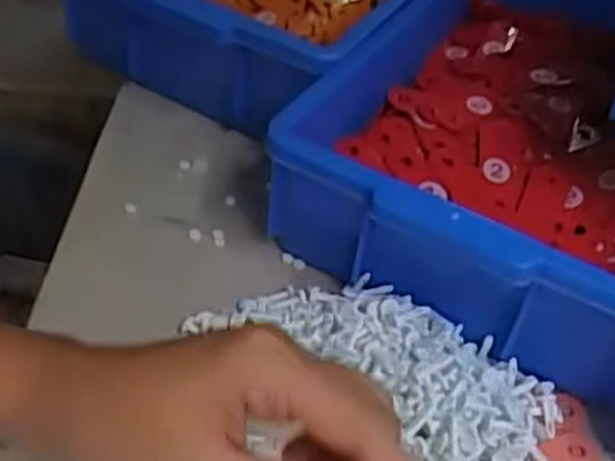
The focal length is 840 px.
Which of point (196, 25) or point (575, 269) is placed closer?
point (575, 269)

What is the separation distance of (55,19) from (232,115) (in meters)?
0.671

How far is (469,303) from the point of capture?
1.565 ft

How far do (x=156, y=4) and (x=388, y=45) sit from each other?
0.159 metres

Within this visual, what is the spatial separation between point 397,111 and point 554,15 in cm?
20.8

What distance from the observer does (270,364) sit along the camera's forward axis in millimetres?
278

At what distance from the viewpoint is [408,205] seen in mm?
444

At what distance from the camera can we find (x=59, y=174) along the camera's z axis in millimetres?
986

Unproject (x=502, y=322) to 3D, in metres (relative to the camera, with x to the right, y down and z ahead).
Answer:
(0.108, 0.051, 0.470)

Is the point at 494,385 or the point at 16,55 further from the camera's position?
the point at 16,55

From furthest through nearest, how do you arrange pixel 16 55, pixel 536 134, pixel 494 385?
pixel 16 55, pixel 536 134, pixel 494 385

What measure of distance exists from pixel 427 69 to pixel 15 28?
80.0 centimetres

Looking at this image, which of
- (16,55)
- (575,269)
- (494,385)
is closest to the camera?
(575,269)

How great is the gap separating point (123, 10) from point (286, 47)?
12.9 cm

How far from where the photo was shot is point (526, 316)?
0.450 m

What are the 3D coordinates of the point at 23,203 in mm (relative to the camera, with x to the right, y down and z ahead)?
(-340, -32, 997)

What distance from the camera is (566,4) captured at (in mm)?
699

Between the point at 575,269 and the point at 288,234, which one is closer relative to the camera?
the point at 575,269

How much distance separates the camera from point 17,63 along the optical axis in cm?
115.2

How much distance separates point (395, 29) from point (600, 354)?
0.262 m

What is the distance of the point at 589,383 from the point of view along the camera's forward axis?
1.526 feet

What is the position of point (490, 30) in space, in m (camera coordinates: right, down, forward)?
(0.142, -0.156, 0.672)

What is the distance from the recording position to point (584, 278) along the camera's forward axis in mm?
419
